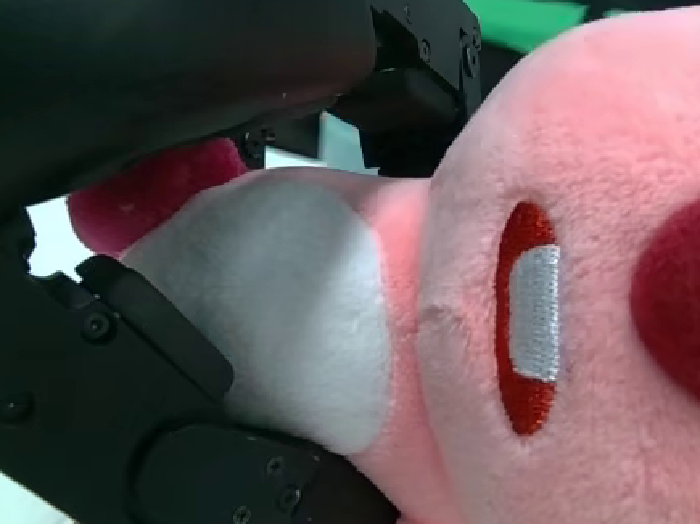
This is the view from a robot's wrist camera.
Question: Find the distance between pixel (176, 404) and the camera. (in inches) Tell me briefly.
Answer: Somewhere near 3.3 inches.

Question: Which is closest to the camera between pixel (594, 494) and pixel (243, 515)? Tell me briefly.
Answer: The closer one is pixel (594, 494).

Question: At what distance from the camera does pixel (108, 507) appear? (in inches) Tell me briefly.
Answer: Looks like 3.2 inches.

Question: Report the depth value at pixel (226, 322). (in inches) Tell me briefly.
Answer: Around 3.6 inches.

